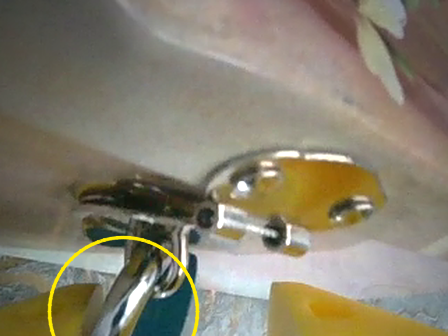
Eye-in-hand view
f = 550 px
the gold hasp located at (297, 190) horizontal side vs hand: right
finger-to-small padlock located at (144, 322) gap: 16 mm
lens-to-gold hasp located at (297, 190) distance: 66 mm
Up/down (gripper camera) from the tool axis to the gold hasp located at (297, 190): up
